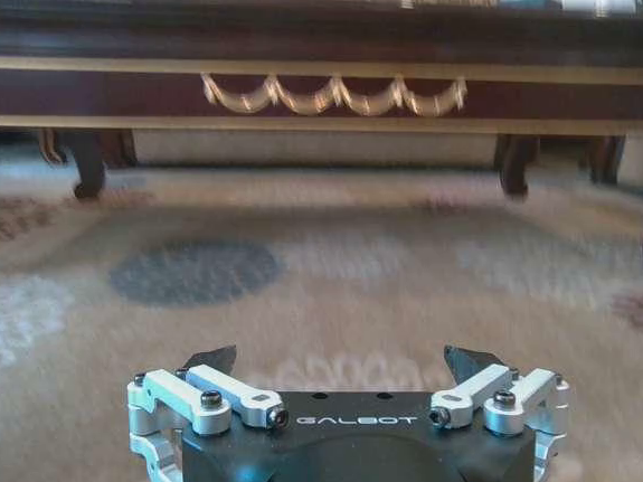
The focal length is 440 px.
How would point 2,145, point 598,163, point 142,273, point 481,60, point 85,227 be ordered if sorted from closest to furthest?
point 481,60, point 142,273, point 85,227, point 598,163, point 2,145

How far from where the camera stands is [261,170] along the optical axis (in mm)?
2028

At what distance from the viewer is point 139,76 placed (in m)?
0.735

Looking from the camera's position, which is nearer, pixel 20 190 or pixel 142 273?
pixel 142 273

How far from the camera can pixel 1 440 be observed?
0.488 metres

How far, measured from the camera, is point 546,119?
823mm

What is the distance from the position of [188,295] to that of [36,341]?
0.257 meters

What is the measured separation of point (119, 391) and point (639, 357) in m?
0.769

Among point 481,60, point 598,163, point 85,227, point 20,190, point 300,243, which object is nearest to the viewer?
point 481,60

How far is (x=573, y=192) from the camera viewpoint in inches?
69.11

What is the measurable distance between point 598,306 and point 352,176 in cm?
127.0

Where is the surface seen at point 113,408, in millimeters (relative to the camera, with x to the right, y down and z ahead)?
(-262, 212, 542)

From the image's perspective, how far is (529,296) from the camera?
86.2 cm

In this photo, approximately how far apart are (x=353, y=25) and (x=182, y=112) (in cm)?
32.4

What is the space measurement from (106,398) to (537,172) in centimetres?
214.1

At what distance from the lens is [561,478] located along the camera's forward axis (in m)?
0.455

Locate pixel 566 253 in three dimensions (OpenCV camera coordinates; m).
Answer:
(0.614, 0.031, 1.094)

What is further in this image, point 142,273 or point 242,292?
point 142,273

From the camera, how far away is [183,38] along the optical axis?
71.8 cm

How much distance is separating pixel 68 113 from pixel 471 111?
0.708 m

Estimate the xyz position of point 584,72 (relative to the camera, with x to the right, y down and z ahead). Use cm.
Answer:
(47.4, -30.5, 79.4)

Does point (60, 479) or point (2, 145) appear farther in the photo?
point (2, 145)

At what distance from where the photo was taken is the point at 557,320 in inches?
30.37
